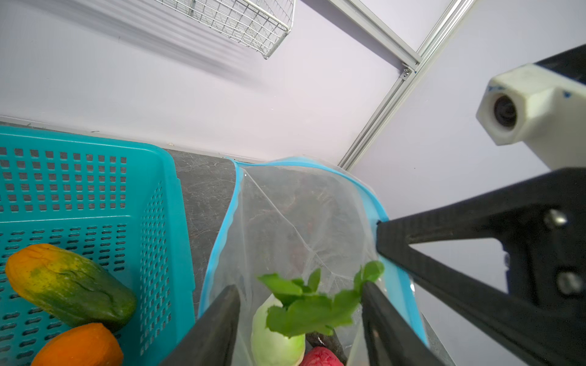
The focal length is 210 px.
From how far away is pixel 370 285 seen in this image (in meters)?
0.089

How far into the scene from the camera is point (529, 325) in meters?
0.065

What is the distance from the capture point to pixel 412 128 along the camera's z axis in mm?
589

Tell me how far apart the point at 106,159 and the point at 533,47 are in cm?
76.7

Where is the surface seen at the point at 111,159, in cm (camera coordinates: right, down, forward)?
(-23.9, -2.5, 26.5)

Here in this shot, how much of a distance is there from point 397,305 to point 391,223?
35 millimetres

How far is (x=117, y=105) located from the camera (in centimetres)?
39.4

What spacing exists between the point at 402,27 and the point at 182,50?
19.78 inches

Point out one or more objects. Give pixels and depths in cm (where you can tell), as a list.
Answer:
- light-blue zipper (222, 241)
- orange-green mango (69, 285): 19.1 cm

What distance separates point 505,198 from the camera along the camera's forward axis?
0.087 metres

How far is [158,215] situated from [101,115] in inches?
11.50

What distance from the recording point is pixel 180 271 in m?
0.193

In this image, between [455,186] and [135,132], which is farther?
[455,186]

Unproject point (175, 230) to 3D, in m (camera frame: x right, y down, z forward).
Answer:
(-0.130, 0.050, 0.219)

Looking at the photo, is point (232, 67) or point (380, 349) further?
point (232, 67)

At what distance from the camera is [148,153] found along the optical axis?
280 mm

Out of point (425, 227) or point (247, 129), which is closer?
point (425, 227)

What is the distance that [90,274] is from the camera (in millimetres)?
205
